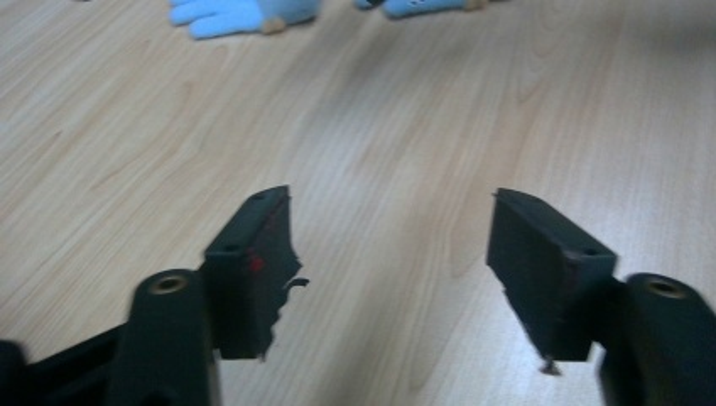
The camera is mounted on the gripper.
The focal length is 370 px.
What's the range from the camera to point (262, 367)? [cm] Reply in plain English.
Point (262, 367) sits about 17.8 centimetres away.
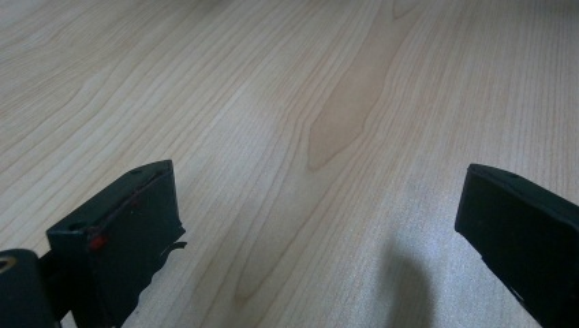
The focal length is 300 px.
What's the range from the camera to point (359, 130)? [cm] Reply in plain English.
Point (359, 130) sits about 14.1 centimetres away.
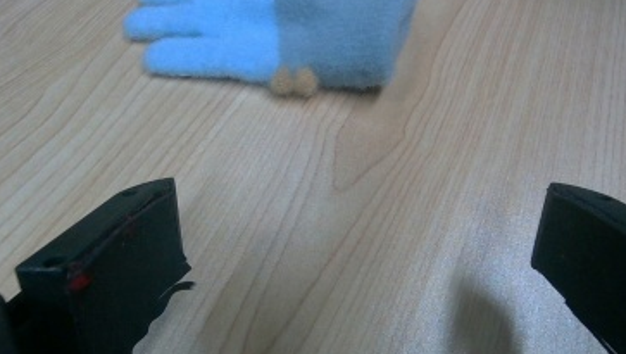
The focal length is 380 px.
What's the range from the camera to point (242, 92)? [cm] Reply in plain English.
Point (242, 92) sits about 15.4 centimetres away.
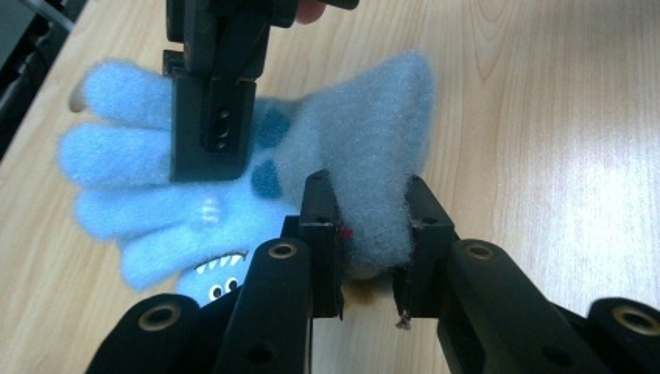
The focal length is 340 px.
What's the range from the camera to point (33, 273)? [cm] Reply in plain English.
Point (33, 273) sits about 28.9 centimetres away.
